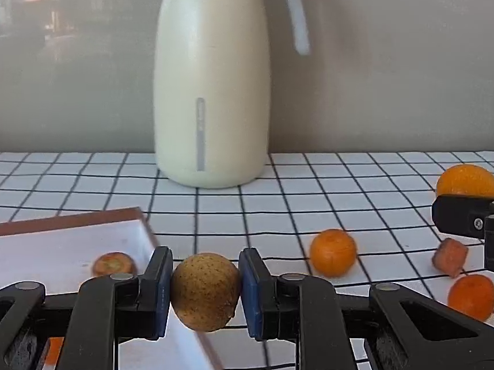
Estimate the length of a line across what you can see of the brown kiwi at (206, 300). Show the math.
Real size ≈ 2.5 cm
Edges: (206, 252), (206, 332)
Apparent size = 332 - 252 = 80 px
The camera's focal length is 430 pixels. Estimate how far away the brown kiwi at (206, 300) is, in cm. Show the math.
Depth = focal length × real size / apparent size = 430 × 2.5 / 80 = 13.4 cm
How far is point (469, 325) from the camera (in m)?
0.071
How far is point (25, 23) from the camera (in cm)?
54.9
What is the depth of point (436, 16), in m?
0.538
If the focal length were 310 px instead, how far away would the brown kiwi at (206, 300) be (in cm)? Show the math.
Depth = focal length × real size / apparent size = 310 × 2.5 / 80 = 9.7 cm
